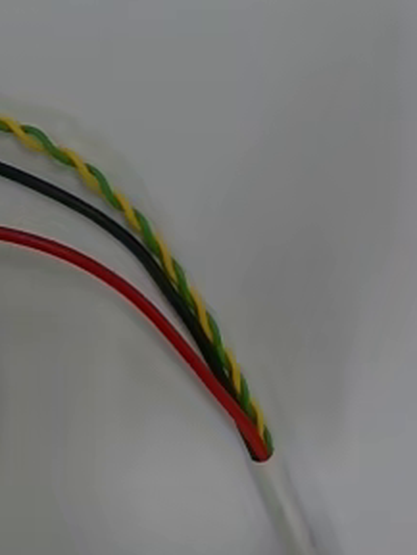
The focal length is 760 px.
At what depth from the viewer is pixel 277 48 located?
0.109 meters

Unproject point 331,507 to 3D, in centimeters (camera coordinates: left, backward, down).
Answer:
(-2.1, -13.2, 3.9)

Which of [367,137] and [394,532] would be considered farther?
[394,532]

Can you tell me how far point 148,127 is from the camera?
11.2 cm

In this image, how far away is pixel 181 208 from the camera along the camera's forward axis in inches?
4.55

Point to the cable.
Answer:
(291,515)

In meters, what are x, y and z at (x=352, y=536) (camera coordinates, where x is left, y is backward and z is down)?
(-0.025, -0.133, 0.045)

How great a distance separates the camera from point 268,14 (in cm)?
10.8

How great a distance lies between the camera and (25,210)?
4.53 inches

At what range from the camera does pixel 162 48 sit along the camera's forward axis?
0.356 feet

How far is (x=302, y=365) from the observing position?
12.4cm

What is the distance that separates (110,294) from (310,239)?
3.2 centimetres

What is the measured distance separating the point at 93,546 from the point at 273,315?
0.170 feet

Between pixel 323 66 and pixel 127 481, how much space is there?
0.244ft

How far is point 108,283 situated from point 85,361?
1.4 cm

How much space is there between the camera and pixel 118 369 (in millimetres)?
123
